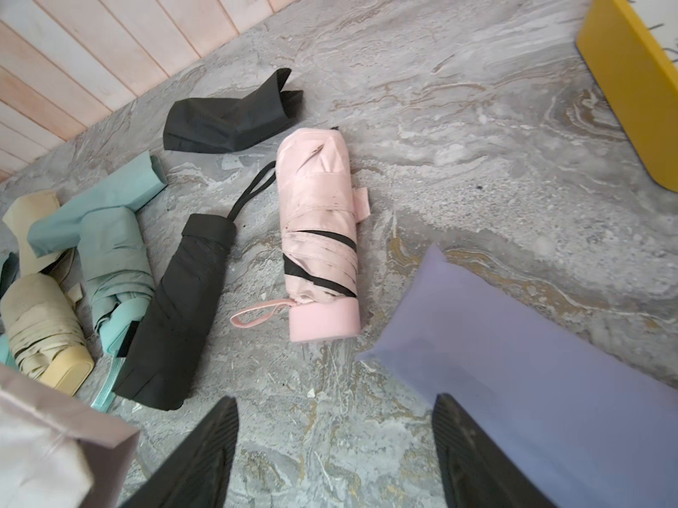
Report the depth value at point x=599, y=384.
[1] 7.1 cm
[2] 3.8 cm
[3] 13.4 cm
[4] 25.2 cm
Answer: 3
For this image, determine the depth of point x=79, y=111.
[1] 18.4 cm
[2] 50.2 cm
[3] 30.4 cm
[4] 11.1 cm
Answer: 2
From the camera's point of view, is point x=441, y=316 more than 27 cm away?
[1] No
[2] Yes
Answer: 1
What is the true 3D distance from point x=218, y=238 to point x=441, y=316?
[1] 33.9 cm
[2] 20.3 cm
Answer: 2
